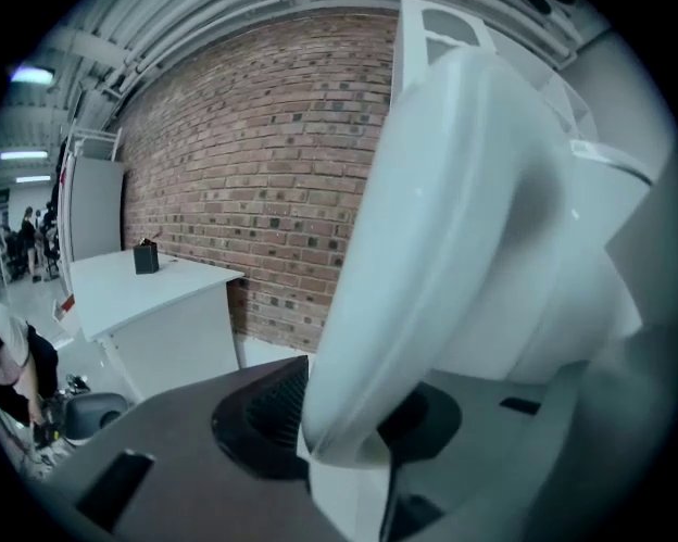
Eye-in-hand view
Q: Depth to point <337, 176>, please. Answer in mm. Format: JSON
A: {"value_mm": 611}
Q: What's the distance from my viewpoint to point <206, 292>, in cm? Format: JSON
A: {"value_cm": 52.3}
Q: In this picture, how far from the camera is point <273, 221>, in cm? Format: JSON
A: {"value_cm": 68.3}
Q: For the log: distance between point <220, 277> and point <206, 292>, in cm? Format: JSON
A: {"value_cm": 12.0}
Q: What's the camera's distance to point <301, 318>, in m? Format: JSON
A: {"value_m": 0.773}
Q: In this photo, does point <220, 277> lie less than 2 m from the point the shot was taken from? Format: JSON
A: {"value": true}
